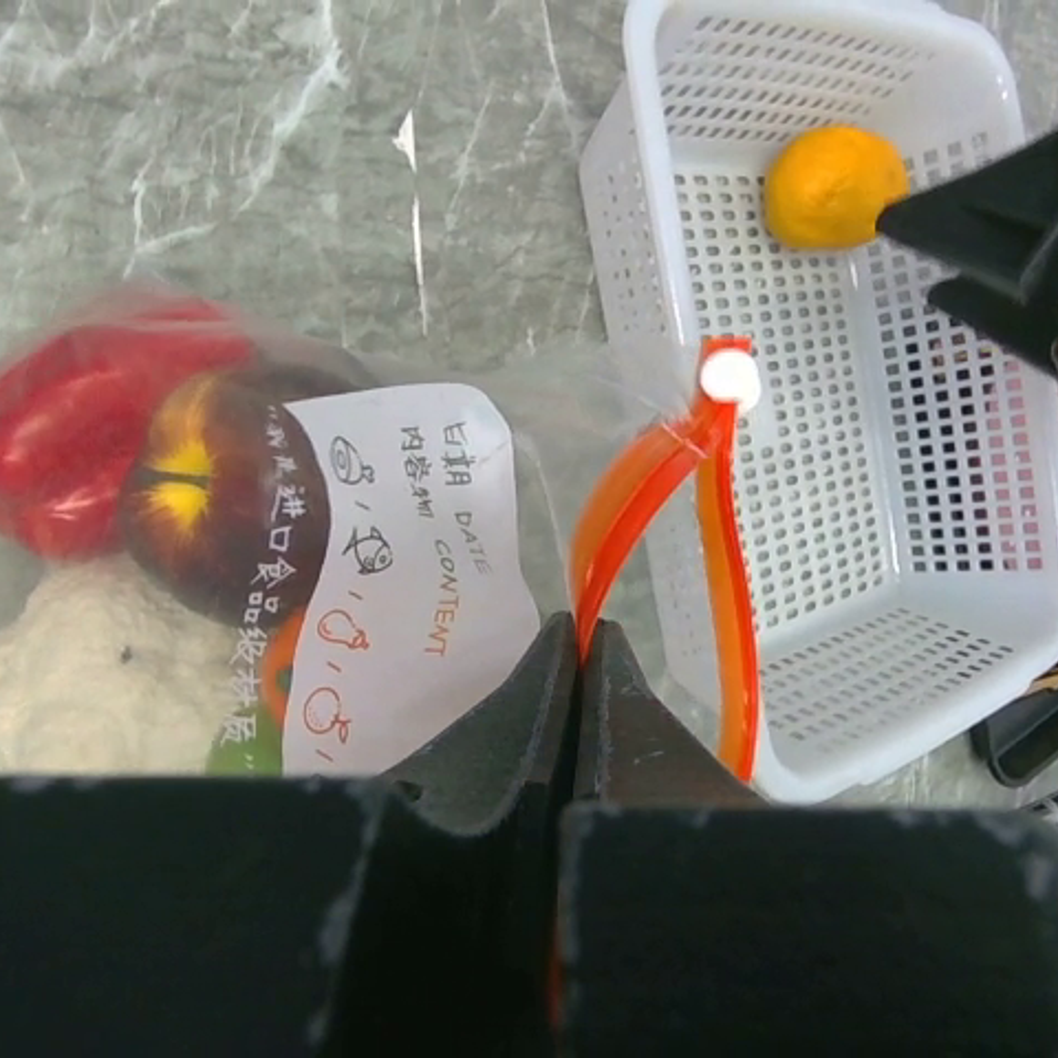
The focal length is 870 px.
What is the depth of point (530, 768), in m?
0.08
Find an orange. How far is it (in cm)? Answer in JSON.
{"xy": [836, 175], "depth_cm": 44.8}
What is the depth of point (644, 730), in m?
0.09
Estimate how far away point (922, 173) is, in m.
0.49
